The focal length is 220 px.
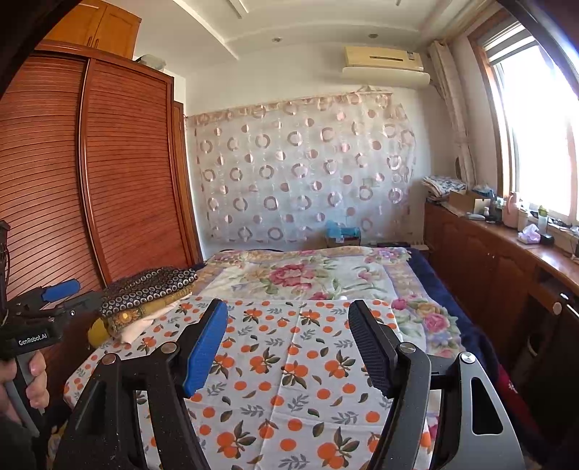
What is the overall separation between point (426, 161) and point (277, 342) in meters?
2.217

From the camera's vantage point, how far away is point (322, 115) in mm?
1808

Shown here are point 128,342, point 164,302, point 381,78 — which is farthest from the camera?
point 381,78

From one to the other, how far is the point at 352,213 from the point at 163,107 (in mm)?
1788

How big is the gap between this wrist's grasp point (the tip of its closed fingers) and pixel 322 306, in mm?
349

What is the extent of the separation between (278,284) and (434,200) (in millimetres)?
1678

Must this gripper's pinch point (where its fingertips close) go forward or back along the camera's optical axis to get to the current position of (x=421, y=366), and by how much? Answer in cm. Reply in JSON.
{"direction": "back", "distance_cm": 7.2}

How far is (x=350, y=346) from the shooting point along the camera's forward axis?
32.6cm

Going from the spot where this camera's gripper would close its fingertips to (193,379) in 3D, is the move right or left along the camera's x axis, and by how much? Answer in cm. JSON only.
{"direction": "left", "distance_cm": 3.4}

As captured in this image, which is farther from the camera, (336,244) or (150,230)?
(336,244)

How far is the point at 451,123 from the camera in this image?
147.1cm

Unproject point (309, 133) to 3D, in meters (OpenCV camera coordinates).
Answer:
(0.186, -1.021, 1.878)

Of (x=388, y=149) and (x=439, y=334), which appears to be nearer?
(x=439, y=334)

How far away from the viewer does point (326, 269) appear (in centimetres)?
119.0

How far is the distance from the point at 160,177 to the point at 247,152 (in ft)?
3.588

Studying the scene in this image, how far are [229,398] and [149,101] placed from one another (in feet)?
4.449

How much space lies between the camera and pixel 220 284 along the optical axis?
108.0cm

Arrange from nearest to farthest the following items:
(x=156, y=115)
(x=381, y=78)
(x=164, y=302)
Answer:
(x=164, y=302), (x=156, y=115), (x=381, y=78)

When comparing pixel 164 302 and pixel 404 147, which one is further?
pixel 404 147

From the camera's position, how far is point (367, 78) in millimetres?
1539

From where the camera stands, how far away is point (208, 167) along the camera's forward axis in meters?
2.062

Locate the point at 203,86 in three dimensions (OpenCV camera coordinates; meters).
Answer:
(-0.910, -1.680, 1.823)

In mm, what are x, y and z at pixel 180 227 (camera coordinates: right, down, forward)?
(-682, -104, 1282)

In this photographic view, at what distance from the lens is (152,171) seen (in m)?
0.996

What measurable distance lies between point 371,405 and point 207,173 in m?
2.282

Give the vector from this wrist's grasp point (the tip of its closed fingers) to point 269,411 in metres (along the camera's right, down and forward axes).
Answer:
(-0.027, 0.172, 0.094)

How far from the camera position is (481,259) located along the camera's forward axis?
3.608ft
